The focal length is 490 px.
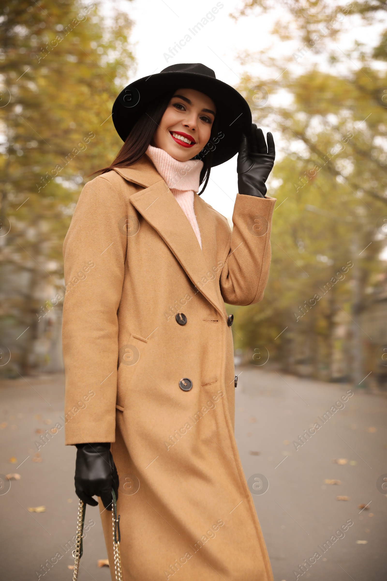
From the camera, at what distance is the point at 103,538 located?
12.8ft

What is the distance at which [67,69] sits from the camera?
389 inches

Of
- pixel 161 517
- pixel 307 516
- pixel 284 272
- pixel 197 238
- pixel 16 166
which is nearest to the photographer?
pixel 161 517

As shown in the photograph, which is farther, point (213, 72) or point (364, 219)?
point (364, 219)

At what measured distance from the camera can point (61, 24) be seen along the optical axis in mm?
9039

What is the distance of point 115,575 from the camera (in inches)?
67.6

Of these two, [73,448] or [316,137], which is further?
[316,137]

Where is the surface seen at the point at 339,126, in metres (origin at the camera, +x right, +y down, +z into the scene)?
(3.28, -3.68, 10.94)

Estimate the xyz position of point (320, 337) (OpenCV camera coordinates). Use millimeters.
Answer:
(3725, 1384, 14336)

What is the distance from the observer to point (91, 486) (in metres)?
1.52

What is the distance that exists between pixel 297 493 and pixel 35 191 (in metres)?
8.51

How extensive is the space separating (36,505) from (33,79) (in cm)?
818

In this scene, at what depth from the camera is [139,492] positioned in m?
1.68

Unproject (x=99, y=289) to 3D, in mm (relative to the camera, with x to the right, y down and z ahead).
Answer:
(-323, -3, 1677)

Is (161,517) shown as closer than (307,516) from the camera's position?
Yes

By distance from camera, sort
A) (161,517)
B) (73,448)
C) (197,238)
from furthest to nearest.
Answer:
(73,448) > (197,238) > (161,517)

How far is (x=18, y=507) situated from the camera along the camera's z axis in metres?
4.34

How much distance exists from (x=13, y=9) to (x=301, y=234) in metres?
9.79

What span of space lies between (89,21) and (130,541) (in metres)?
10.6

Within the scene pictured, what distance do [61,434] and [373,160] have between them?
818cm

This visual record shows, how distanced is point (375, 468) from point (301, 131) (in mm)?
7946

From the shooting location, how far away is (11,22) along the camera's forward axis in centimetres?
866

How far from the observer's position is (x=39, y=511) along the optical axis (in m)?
4.20
